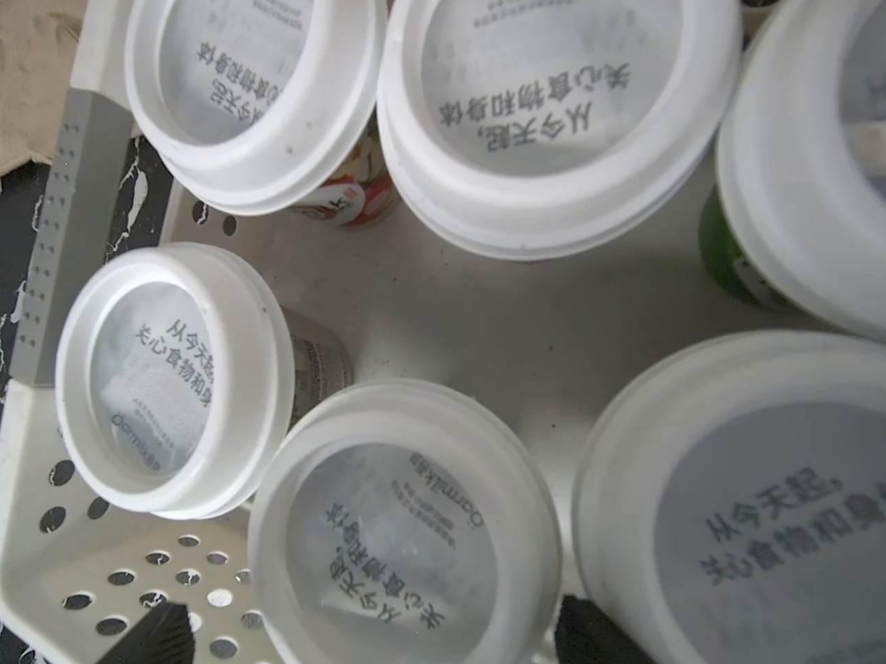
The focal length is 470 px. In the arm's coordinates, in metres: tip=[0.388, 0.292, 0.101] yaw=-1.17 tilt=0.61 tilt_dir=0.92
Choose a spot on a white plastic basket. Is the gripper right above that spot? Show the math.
White plastic basket: pixel (541, 335)
Spot straight below the gripper: (393, 604)
Offset right in the image ≈ 0.032 m
Offset up in the image ≈ 0.063 m
Image right, in the arm's axes = (cos(yaw), sin(yaw)) = (cos(-1.17), sin(-1.17)) = (0.390, -0.921)
Image up, in the arm's axes = (-sin(yaw), cos(yaw)) = (0.921, 0.390)
Move = offset right × image right + offset up × image up = 0.032 × (0.390, -0.921) + 0.063 × (0.921, 0.390) = (0.071, -0.005) m
Target = tip + move = (0.388, 0.292) + (0.071, -0.005) = (0.459, 0.287) m
Distance to move = √(0.071² + (-0.005)²) = 0.071 m
Lined up (within 0.02 m)? 0.071 ≥ 0.02, so no
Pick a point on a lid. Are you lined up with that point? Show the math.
Lid: pixel (259, 18)
Spot straight below the gripper: (393, 604)
Offset right in the image ≈ -0.035 m
Offset up in the image ≈ 0.134 m
Image right, in the arm's axes = (cos(yaw), sin(yaw)) = (cos(-1.17), sin(-1.17)) = (0.390, -0.921)
Image up, in the arm's axes = (-sin(yaw), cos(yaw)) = (0.921, 0.390)
Move = offset right × image right + offset up × image up = -0.035 × (0.390, -0.921) + 0.134 × (0.921, 0.390) = (0.110, 0.084) m
Target = tip + move = (0.388, 0.292) + (0.110, 0.084) = (0.498, 0.376) m
Distance to move = √(0.110² + 0.084²) = 0.138 m
Lined up (within 0.02 m)? 0.138 ≥ 0.02, so no
